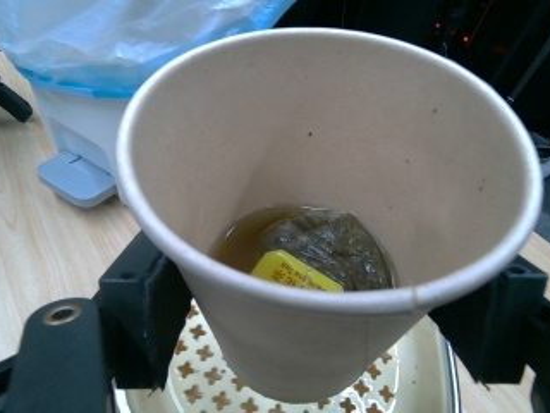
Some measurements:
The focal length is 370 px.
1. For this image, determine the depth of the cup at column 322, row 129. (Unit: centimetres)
11.0 cm
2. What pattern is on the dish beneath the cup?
It has a repeating pattern of small brown cross or flower shapes.
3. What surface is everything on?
A light wood-grain surface
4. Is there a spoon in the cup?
No, there is no spoon in the cup.
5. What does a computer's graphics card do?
It processes and renders the images shown on the screen.
